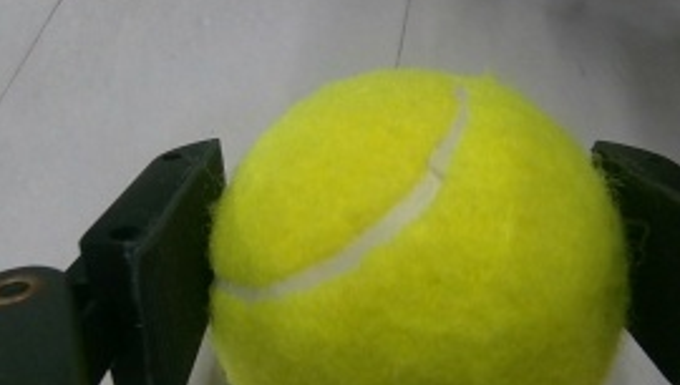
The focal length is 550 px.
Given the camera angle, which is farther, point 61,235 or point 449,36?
point 449,36

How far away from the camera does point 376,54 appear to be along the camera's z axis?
0.532ft

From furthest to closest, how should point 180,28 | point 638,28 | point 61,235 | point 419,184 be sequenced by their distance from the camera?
1. point 638,28
2. point 180,28
3. point 61,235
4. point 419,184

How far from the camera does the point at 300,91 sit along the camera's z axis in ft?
0.497

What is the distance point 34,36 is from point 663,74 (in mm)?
188

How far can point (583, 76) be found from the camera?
6.68 inches

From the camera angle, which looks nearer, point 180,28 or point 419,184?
point 419,184

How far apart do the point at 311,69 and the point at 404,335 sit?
0.110 meters

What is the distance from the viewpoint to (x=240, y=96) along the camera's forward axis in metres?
0.148

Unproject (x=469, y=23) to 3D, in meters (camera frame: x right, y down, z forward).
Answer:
(0.041, -0.053, 0.174)

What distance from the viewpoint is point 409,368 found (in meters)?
0.059

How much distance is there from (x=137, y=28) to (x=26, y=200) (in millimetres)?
57

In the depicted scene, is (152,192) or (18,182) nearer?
(152,192)

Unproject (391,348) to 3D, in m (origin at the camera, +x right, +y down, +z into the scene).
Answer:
(0.006, 0.017, 0.059)

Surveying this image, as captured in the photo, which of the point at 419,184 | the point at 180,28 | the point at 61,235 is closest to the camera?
the point at 419,184

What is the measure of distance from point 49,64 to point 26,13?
0.062 ft

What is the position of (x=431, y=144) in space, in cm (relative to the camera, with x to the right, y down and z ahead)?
(1.1, -0.5, 6.3)

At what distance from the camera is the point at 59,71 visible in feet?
0.476

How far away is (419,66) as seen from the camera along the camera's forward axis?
0.162 m

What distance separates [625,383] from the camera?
0.122 metres

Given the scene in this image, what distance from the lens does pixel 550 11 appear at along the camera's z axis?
18.3 centimetres

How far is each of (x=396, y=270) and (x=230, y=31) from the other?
11.9 cm
